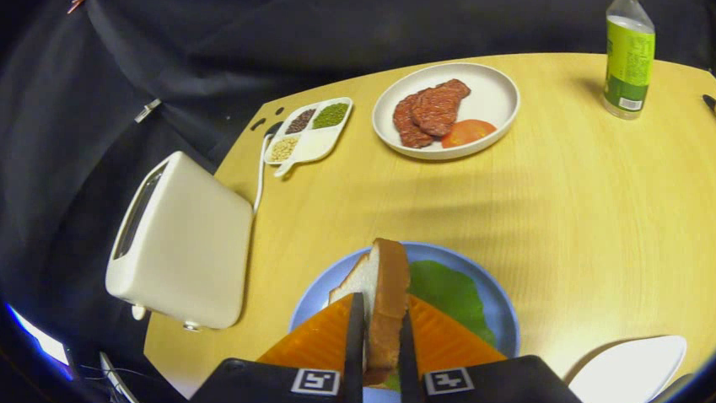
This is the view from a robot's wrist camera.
Measured from the camera, the farther of the blue plate @ (503, 314) and the leafy greens @ (452, 293) is the leafy greens.
Of point (299, 103) and point (221, 278), the one in front from the camera's view is point (221, 278).
In camera coordinates, point (562, 156) has a depth of 237 mm.
Point (452, 296) appears at a camera distance of 204 mm.
The camera sees point (364, 84) at a depth of 509 mm.
Relative to the camera, point (363, 143) sits at a depth of 393 mm.
The scene depth at point (336, 174) is 377 mm.
